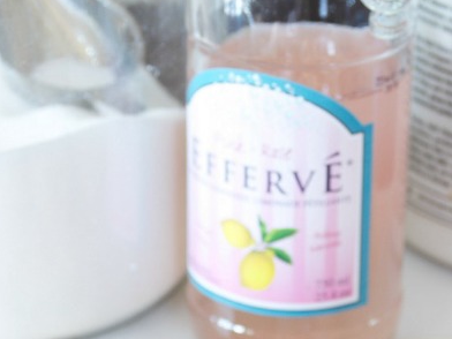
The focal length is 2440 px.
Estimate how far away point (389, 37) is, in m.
0.899
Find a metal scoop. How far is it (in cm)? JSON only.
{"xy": [59, 32], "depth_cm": 89.9}
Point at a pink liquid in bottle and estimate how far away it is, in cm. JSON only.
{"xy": [257, 213], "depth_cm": 88.7}
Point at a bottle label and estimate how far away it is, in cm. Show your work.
Pixel: (277, 196)
Endpoints: (245, 72), (306, 313)
Span in pixels = sqrt((306 - 245)^2 + (313 - 72)^2) = 249 px
True span ≈ 9.1 cm
Depth = focal length * true span / span in pixels = 2440 * 9.1 / 249 = 89.2 cm
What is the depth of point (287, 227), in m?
0.886
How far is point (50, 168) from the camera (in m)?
0.891
